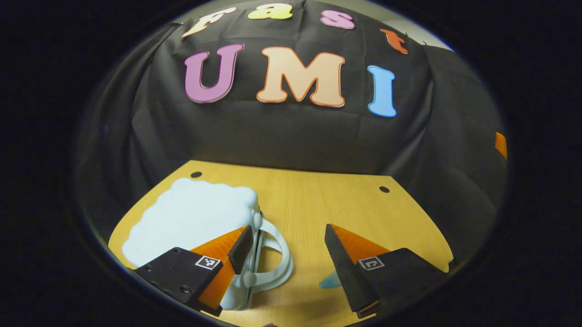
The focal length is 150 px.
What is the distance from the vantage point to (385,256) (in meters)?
0.062

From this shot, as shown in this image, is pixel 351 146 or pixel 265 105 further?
pixel 351 146

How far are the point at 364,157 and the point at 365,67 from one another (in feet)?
1.577

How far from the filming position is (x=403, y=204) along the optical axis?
1.473ft

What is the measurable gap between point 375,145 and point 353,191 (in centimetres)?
28.2

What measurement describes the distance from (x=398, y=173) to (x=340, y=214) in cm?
56.6

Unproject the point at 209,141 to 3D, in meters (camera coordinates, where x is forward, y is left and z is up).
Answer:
(0.599, 0.379, 0.134)

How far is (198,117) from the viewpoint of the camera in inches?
20.78

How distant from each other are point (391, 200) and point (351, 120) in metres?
0.410

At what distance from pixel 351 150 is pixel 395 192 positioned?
309 mm

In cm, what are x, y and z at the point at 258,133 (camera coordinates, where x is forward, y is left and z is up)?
(58.2, 13.6, 15.6)

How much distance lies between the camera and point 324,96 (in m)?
0.492

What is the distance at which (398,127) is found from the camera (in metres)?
0.539

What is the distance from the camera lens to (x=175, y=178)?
0.482m

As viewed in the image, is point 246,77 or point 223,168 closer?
point 246,77

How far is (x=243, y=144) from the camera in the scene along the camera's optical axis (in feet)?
2.001

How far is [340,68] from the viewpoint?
1.382 feet

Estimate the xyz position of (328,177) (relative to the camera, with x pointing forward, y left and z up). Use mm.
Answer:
(616, -162, -55)

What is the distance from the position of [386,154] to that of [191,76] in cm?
101.9

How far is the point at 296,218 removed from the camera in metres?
0.392

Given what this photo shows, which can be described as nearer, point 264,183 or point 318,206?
point 318,206
